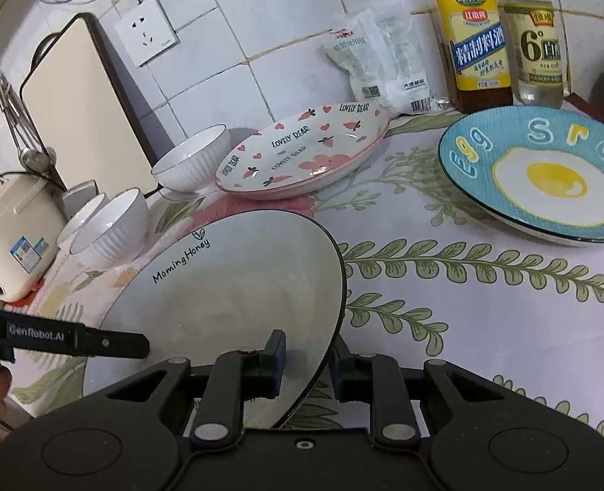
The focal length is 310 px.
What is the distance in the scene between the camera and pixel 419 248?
0.666ft

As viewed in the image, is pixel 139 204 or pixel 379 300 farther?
pixel 139 204

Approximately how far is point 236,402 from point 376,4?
0.429m

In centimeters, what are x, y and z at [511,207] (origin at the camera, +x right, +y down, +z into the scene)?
(14.6, -3.0, 18.6)

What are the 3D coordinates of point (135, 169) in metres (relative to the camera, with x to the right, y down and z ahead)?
(-0.295, -0.140, 0.497)

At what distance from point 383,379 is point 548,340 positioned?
114 mm

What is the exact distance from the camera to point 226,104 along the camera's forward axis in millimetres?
452

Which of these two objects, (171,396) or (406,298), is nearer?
(171,396)

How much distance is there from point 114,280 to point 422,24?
51.2cm

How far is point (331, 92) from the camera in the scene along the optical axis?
413 millimetres

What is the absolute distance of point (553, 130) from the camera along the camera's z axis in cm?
22.2

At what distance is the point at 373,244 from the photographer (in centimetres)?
22.2

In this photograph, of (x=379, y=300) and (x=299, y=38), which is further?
(x=299, y=38)

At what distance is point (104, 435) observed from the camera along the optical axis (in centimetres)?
4.7

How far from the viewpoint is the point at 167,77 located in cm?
42.5

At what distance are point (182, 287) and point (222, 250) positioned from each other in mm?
43

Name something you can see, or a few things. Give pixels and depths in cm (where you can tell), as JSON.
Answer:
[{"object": "white packet", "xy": [382, 55], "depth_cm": 32.5}, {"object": "blue egg plate", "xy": [552, 174], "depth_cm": 19.3}, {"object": "rice cooker", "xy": [7, 238]}, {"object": "cutting board", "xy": [79, 115], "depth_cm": 44.4}]

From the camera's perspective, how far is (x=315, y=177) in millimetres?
283
